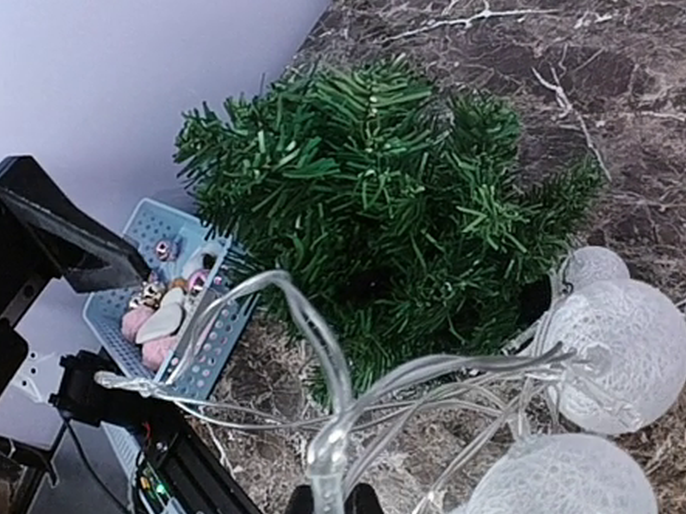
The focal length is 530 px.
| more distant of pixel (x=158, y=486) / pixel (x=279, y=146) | pixel (x=158, y=486) |
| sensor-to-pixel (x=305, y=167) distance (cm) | 21.0 |
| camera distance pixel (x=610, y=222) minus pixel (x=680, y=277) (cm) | 5.6 |
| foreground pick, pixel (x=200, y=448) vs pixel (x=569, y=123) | pixel (x=569, y=123) |
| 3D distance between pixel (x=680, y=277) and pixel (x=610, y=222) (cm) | 7.8 |
